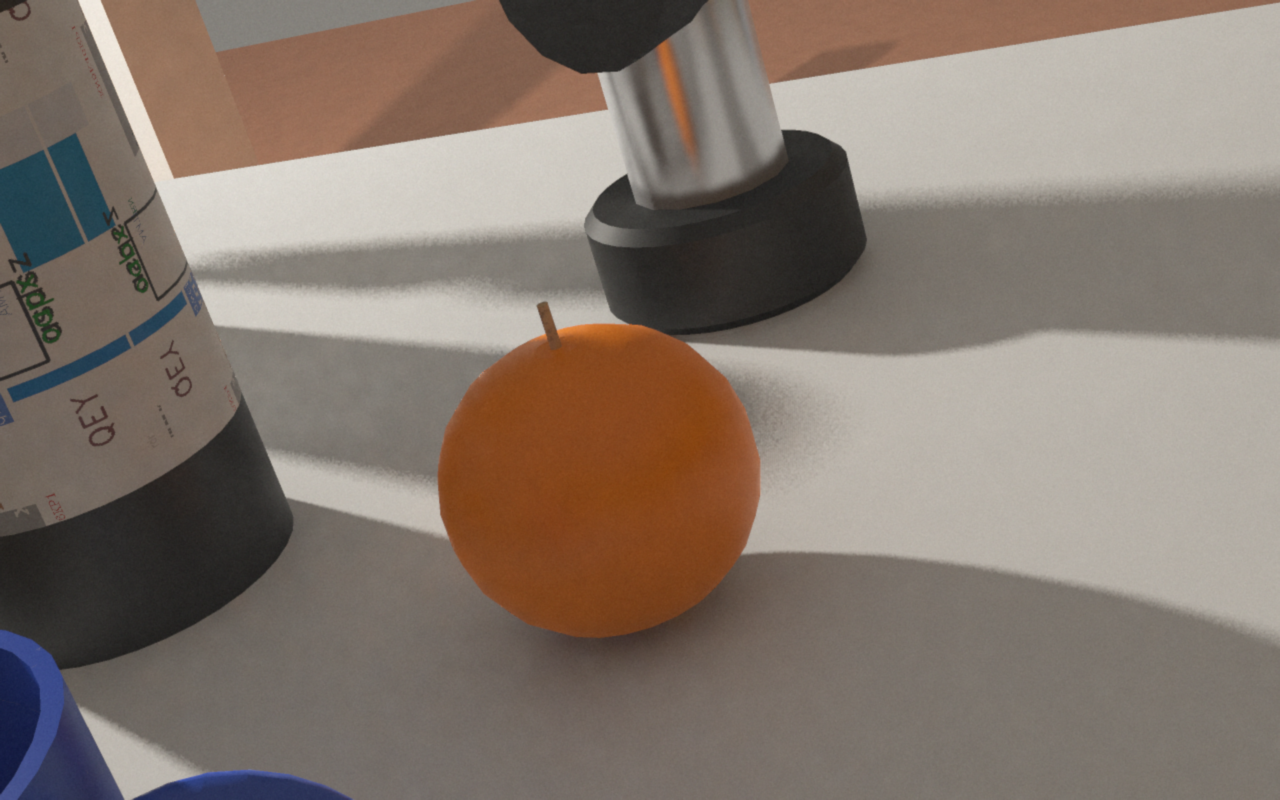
**How far away from the viewer does point (1142,785) sit?**
Around 11.5 inches.

**Check whether the distance from the camera to point (153,274) is below 8.1 inches. Write 1 for yes and 0 for no.**
0

**Range to point (192,242)?**
Around 30.1 inches.

**Which is nearer in depth, point (1176,16) or point (291,101)?**
Point (1176,16).

**Check if point (276,611) is closer to camera than point (1211,98). Write 1 for yes and 0 for no.**
1

**Length of the straight line joining point (192,242) and point (1176,16)?**
Around 112.6 inches.

